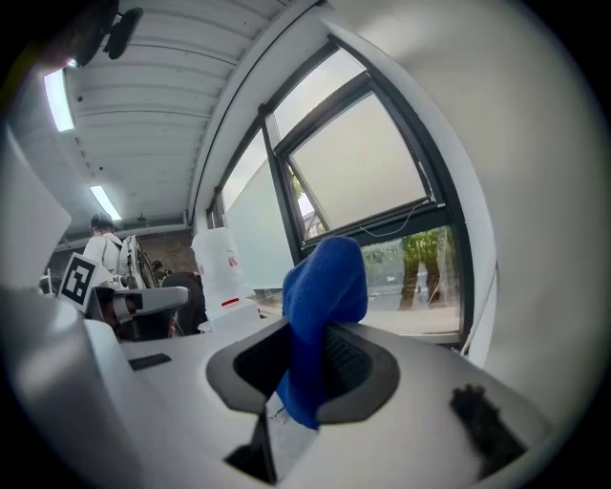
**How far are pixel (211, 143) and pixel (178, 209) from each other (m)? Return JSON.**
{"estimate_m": 2.312}

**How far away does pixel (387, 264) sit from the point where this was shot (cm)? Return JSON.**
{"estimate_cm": 76.0}

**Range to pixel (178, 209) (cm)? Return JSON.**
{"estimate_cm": 272.1}

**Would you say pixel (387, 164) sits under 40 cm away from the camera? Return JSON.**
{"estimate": false}

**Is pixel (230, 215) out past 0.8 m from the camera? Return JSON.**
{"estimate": true}

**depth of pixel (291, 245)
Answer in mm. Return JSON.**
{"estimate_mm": 1010}

